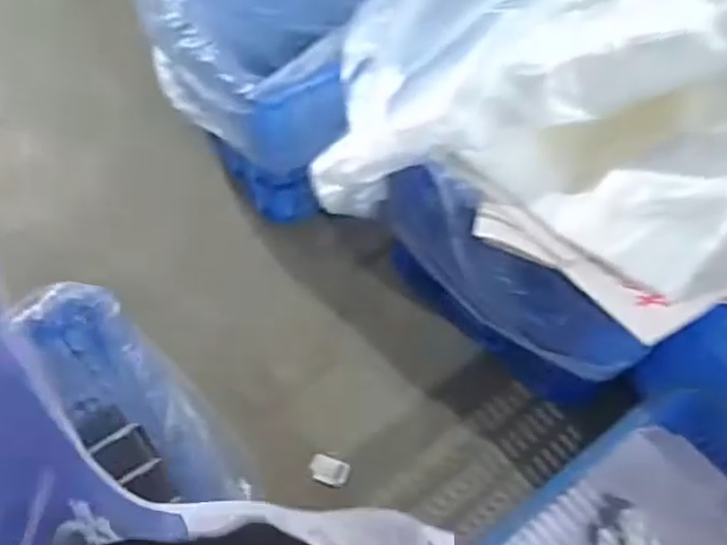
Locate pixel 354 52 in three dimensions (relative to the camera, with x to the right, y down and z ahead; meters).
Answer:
(-0.014, -0.244, 0.857)

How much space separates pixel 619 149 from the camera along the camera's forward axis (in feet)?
2.520

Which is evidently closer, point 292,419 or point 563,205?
point 563,205

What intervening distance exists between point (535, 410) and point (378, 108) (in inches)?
17.43

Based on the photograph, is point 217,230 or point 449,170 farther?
point 217,230

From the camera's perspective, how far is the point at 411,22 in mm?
848

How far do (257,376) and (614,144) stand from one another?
51.3 cm

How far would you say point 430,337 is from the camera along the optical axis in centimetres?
102.0

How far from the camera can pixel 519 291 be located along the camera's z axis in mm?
769

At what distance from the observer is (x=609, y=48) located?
72.7 centimetres

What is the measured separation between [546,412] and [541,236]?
298 millimetres

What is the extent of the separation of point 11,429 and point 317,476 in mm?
507

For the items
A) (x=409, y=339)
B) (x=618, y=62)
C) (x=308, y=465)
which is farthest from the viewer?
(x=409, y=339)

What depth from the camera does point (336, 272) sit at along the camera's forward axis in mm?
1079

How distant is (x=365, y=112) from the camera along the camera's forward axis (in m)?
0.789

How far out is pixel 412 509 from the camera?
859 mm

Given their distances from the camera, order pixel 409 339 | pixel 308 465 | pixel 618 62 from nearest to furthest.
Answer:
pixel 618 62, pixel 308 465, pixel 409 339

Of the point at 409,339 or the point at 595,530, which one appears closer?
the point at 595,530

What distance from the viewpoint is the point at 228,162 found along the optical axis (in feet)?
3.555

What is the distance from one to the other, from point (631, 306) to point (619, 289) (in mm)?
22

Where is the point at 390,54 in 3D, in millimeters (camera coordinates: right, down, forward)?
(26, -232, 826)

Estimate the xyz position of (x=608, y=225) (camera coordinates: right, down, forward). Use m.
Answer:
(0.247, -0.042, 0.756)

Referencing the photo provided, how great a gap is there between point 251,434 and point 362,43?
500 mm
